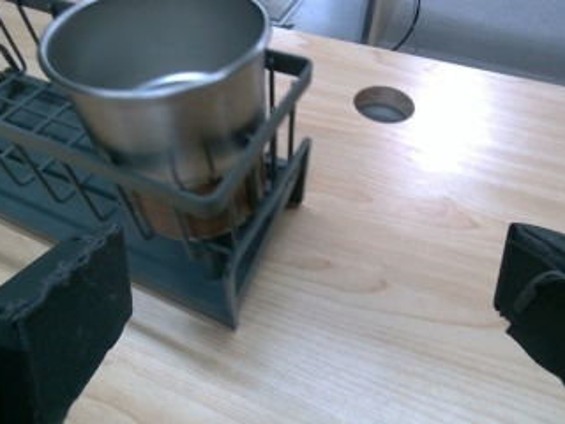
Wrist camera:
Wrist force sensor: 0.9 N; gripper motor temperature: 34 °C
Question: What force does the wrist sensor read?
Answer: The wrist force sensor reads 0.9 N.

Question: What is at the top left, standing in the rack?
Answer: A metal cup

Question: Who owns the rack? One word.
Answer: Unknown

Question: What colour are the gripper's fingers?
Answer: Black

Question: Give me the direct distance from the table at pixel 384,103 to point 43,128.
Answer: 10.3 inches

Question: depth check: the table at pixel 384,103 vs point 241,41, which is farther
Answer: the table at pixel 384,103

